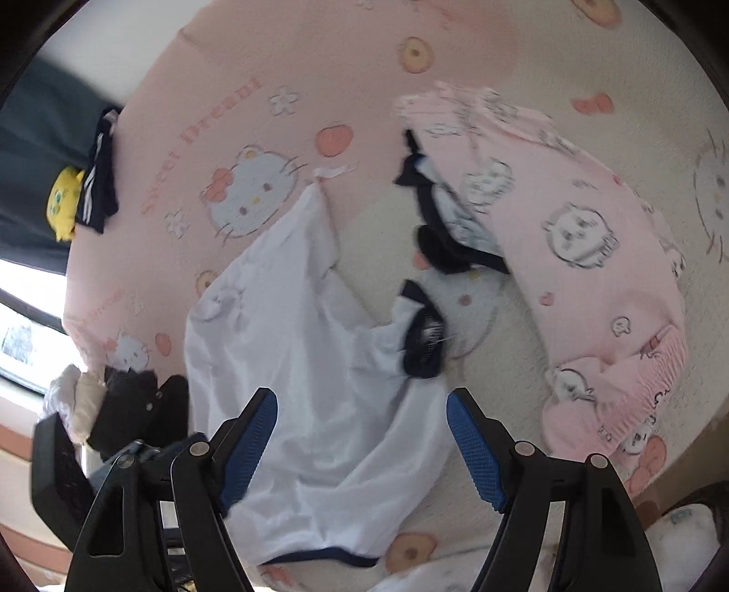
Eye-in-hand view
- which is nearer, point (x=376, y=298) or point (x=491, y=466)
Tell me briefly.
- I'd say point (x=491, y=466).
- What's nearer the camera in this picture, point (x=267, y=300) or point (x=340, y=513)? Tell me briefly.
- That would be point (x=340, y=513).
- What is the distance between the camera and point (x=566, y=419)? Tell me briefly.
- 12.0 centimeters.
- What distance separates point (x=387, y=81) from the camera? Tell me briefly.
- Somewhere near 37.1 centimeters.
